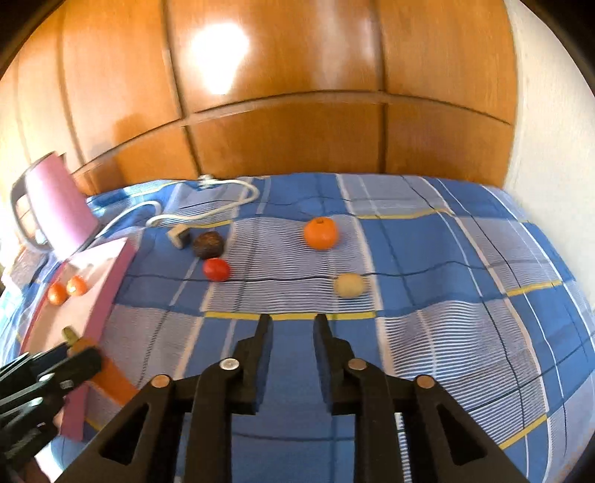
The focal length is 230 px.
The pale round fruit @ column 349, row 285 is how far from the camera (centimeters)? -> 20.5 centimeters.
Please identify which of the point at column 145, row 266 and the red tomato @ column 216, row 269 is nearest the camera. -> The red tomato @ column 216, row 269 is closer.
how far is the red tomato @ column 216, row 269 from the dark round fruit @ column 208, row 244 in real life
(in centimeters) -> The distance is about 4.9 centimeters.
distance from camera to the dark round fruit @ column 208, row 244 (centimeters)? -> Roughly 27.1 centimeters.
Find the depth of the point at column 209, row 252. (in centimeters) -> It's about 27.0 centimeters away.
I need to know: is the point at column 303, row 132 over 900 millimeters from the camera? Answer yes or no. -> No
